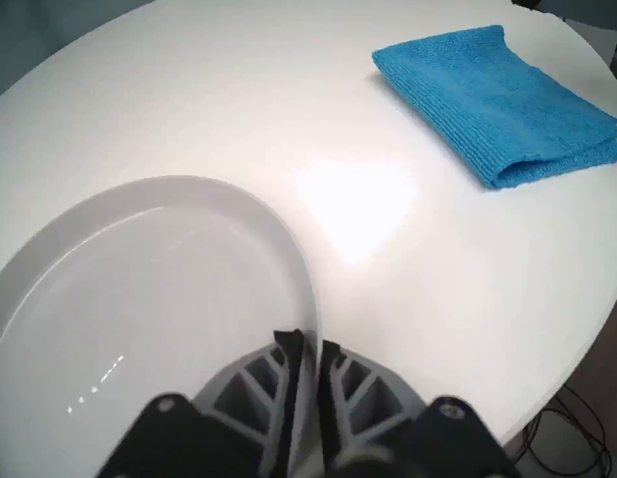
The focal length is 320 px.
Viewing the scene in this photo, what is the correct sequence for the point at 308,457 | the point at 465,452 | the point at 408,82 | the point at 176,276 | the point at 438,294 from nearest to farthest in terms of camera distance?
1. the point at 465,452
2. the point at 308,457
3. the point at 438,294
4. the point at 176,276
5. the point at 408,82

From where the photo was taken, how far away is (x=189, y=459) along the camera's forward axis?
55mm

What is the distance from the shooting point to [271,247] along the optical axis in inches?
6.09

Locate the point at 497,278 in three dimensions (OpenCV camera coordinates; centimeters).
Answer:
(8.0, 1.6, 12.7)

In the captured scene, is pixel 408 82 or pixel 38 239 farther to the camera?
pixel 408 82

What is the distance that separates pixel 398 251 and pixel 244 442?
0.104m

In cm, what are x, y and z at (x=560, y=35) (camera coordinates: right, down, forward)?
(25.5, -21.0, 26.9)

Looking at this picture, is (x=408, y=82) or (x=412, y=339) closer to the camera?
(x=412, y=339)

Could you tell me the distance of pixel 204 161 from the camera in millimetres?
208

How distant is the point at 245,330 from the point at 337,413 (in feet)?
0.236

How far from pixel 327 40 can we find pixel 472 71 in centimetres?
14.9

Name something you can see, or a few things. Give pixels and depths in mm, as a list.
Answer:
- plate (149, 299): 155 mm

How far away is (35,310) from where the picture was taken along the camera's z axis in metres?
0.162

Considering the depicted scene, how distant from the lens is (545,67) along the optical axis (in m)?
0.229

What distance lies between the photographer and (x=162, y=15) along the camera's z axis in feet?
1.660

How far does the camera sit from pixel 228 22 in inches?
15.47

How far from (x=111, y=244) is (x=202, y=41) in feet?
0.991

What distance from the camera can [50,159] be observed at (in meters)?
0.255
